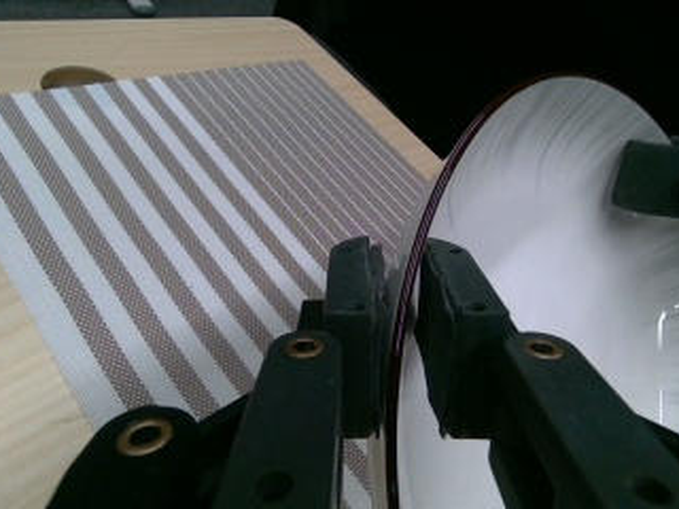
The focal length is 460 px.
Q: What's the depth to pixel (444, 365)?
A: 3.2 in
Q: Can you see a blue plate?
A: no
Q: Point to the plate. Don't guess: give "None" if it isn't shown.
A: (586, 276)
